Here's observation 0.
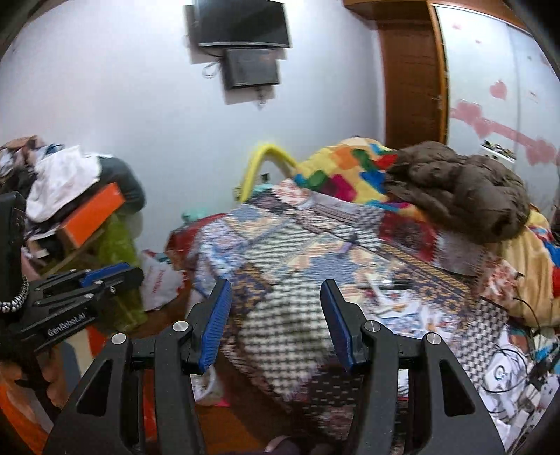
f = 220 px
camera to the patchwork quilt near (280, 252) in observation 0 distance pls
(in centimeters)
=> about 59.6 centimeters
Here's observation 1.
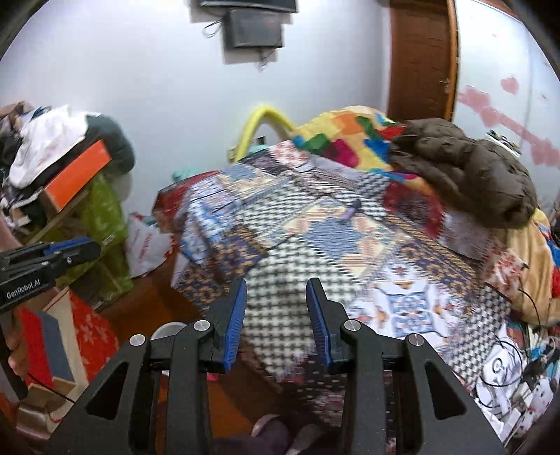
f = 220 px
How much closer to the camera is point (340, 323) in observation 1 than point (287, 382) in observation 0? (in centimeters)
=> 29.5 centimeters
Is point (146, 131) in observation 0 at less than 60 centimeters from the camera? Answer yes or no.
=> no
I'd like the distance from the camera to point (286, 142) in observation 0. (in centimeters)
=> about 164.0 centimeters
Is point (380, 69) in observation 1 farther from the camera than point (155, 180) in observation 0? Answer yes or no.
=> yes
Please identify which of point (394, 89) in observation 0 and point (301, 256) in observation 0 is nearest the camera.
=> point (301, 256) in observation 0
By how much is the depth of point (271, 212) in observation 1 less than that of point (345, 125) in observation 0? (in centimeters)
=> 148.4 centimeters
